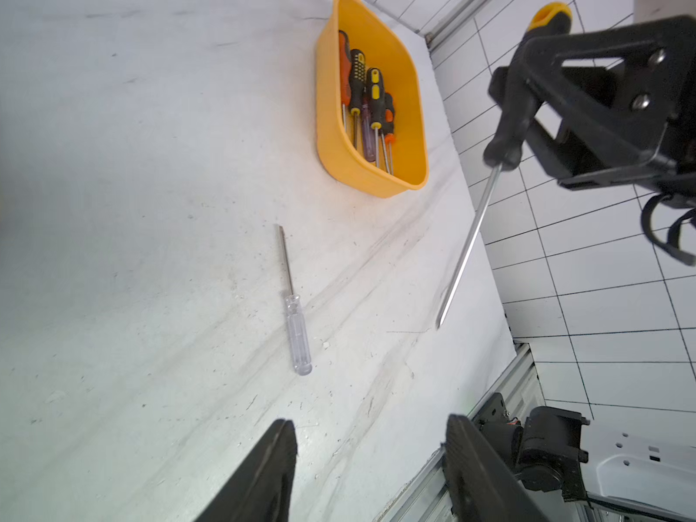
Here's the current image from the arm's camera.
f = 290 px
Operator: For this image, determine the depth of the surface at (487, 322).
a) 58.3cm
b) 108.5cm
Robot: a) 58.3cm
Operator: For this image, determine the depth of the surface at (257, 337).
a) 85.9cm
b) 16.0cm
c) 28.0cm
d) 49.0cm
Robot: c) 28.0cm
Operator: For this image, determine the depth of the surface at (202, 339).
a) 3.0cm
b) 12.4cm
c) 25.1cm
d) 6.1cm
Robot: c) 25.1cm
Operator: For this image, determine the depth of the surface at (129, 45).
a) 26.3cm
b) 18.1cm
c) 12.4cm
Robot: a) 26.3cm
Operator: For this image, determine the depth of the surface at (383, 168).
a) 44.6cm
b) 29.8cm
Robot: a) 44.6cm
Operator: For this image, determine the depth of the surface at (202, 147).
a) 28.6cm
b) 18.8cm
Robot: a) 28.6cm
